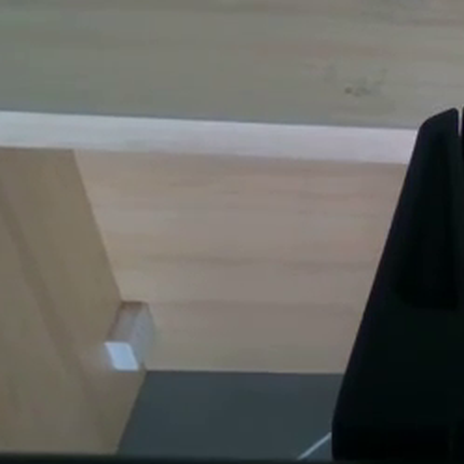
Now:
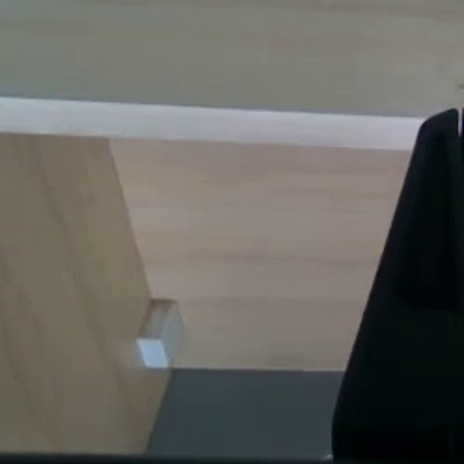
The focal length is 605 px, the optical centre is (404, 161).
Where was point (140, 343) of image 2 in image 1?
[108, 346]
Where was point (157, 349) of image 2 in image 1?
[126, 352]
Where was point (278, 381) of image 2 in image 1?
[252, 382]
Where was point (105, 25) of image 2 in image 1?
out of view
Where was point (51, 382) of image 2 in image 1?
[5, 387]
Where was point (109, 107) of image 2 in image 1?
out of view
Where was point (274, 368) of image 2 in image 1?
[249, 369]
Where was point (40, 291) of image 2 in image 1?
out of view
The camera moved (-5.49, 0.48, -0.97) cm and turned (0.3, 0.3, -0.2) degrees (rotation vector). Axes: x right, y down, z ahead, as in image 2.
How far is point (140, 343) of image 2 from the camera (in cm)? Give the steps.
Same point in image 1: (108, 346)
Lens distortion: small
Without the rotation = (108, 346) rotated by (-0.3, -0.3, 0.2) degrees = (103, 349)
Parallax in x = 103 - 140 = -37 px
Pixels from centre = 103 - 404 = -301 px
Depth = (focal length × move right - pixels from centre × move ahead) / parallax = (605 × (-5.49) - (-301) × (-0.97)) / (-37) = (-3321.45 - 291.97) / (-37) = -3613.42 / (-37) = 97.7 cm
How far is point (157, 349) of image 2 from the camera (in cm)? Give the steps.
Same point in image 1: (126, 352)
Lens distortion: small
Without the rotation = (126, 352) rotated by (-0.3, -0.3, 0.2) degrees = (121, 355)
Parallax in x = 121 - 157 = -36 px
Pixels from centre = 121 - 404 = -283 px
Depth = (focal length × move right - pixels from centre × move ahead) / parallax = (605 × (-5.49) - (-283) × (-0.97)) / (-36) = (-3321.45 - 274.51) / (-36) = -3595.96 / (-36) = 99.9 cm
